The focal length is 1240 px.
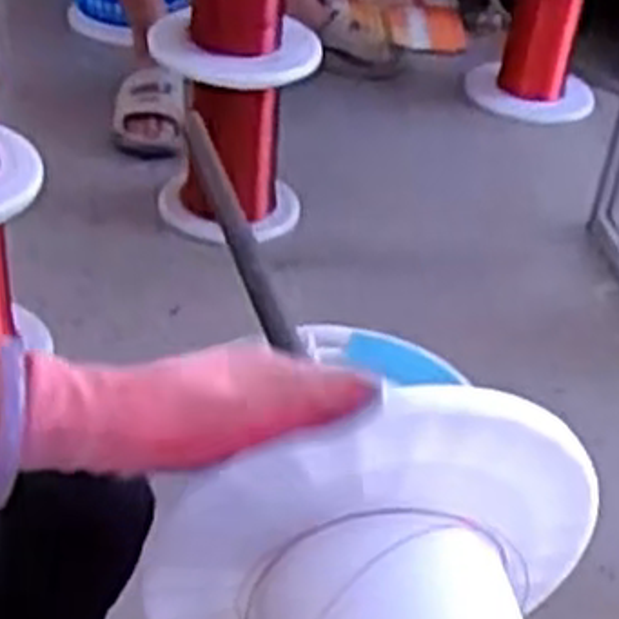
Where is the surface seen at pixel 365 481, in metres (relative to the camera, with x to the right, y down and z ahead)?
(0.024, 0.072, 0.518)

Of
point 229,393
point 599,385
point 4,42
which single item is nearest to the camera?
point 229,393

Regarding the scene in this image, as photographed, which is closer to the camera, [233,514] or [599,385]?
[233,514]

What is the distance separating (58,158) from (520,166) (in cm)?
67.5

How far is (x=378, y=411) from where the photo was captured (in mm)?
492

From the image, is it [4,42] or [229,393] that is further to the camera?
[4,42]

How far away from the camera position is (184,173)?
180.9 centimetres

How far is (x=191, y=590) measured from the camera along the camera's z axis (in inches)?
21.95

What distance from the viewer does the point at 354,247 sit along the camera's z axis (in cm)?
157.6

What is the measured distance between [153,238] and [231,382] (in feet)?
3.916

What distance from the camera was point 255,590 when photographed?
1.817 ft

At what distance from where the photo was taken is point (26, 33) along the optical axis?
2119mm

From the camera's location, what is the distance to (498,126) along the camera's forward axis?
6.570 ft

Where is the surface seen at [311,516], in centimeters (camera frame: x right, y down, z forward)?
(0.1, 8.8, 52.4)

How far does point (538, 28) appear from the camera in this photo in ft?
6.640

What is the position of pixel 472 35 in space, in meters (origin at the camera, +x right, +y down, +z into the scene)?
(0.289, -0.479, 2.293)

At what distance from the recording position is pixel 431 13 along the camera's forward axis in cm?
230.7

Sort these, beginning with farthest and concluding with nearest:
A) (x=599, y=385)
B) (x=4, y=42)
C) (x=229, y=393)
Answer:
(x=4, y=42)
(x=599, y=385)
(x=229, y=393)

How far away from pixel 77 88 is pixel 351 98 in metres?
0.441

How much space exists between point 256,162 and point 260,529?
1.111 m

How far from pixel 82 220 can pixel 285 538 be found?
123.7cm

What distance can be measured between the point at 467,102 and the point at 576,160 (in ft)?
0.946

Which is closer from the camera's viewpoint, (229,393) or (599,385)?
(229,393)
